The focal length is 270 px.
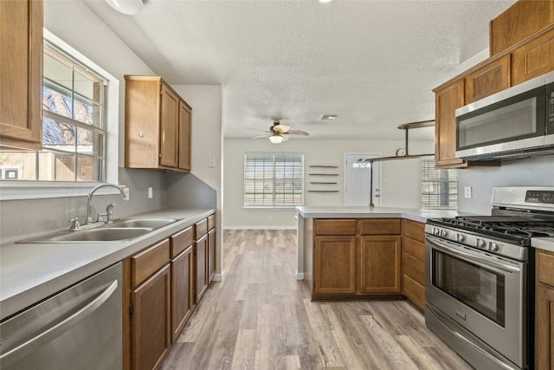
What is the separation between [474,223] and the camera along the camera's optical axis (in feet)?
6.21

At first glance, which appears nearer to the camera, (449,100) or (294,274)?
(449,100)

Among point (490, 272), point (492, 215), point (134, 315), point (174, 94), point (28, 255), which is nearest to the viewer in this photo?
point (28, 255)

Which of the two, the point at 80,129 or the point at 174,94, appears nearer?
the point at 80,129

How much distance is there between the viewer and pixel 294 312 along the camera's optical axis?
256 cm

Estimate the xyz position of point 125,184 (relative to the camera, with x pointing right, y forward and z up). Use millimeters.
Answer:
(-1413, 2553, 8)

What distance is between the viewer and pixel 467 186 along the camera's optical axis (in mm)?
2736

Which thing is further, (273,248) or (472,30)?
(273,248)

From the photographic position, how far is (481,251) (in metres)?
1.69

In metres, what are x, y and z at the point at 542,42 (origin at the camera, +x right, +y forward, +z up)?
(1.63, 1.68, 0.88)

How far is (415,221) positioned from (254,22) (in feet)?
7.35

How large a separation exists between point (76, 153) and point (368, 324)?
2.70 metres

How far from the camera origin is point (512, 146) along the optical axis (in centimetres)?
178

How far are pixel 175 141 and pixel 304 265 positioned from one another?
2.11 meters

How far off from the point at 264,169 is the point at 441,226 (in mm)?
5734

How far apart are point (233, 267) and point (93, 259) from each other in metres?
3.06

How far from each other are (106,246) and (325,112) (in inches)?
168

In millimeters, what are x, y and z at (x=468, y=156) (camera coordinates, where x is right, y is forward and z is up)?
(1533, 2182, 228)

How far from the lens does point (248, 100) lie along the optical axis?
411 centimetres

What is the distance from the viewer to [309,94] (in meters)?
3.86

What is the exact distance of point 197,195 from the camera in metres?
3.48

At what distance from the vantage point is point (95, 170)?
228 centimetres

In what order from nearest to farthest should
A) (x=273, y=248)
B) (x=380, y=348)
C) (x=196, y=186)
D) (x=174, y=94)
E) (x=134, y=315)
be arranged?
1. (x=134, y=315)
2. (x=380, y=348)
3. (x=174, y=94)
4. (x=196, y=186)
5. (x=273, y=248)
